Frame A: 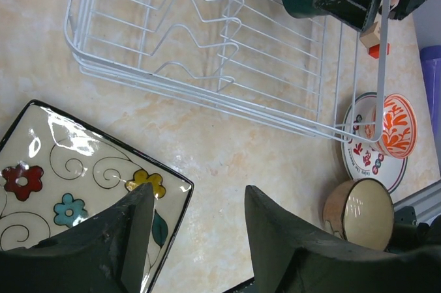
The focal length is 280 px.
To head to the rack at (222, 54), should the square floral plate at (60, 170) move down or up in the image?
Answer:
up
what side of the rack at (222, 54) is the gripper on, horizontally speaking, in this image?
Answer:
left
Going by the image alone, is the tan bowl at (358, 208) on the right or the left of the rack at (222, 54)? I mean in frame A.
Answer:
right
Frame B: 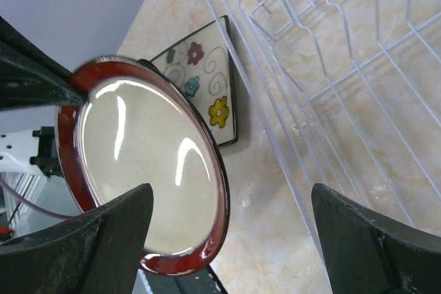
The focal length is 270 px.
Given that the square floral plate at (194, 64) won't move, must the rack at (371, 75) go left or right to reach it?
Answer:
left
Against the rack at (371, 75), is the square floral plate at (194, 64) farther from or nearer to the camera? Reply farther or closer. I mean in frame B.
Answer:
farther
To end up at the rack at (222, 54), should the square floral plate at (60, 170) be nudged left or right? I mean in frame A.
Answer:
right
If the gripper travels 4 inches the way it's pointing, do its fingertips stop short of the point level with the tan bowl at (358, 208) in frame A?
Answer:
yes
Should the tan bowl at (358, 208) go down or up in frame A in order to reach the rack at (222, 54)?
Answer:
up
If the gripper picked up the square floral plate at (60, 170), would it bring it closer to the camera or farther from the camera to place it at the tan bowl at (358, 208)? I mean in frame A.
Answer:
farther
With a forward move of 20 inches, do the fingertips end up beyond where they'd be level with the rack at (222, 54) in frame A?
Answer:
yes
